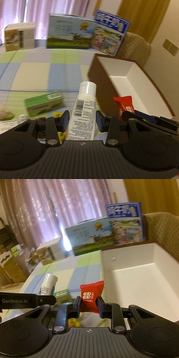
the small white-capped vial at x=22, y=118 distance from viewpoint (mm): 227
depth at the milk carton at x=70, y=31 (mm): 504
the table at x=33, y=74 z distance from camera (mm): 375
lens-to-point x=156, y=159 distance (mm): 39
